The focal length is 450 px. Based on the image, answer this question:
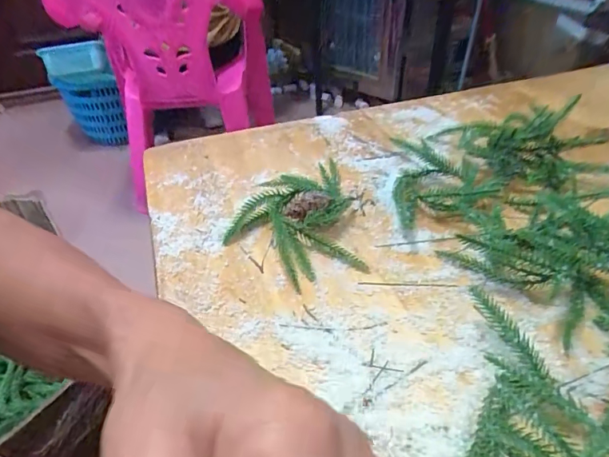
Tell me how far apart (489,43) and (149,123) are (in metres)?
1.428

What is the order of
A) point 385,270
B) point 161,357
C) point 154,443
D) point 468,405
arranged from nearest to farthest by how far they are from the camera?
point 154,443, point 161,357, point 468,405, point 385,270

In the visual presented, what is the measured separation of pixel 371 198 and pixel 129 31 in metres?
1.183

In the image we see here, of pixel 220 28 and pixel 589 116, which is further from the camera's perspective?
pixel 220 28

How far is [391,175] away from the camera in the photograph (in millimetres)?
446

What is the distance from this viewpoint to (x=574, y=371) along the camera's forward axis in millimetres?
280

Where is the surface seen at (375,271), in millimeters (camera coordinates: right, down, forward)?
(55, 33, 351)

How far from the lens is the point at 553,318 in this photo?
0.309 meters

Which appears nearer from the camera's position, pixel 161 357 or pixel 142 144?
pixel 161 357

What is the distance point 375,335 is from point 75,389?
16.41 inches

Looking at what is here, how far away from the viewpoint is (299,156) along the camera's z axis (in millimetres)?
485

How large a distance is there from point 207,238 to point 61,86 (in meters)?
1.800

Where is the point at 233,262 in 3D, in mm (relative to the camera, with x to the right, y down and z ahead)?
(-58, 28, 366)

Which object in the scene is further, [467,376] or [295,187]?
[295,187]

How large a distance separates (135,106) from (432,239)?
4.614 ft

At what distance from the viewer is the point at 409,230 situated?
1.259 feet

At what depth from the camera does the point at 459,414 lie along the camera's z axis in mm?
257

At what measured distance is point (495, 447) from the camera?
0.733ft

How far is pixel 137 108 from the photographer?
1536 millimetres

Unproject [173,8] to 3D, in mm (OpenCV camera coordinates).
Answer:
(-349, -585, 1192)

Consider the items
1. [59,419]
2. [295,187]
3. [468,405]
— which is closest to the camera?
[468,405]

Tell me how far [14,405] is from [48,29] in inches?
70.90

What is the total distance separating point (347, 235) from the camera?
38.5 cm
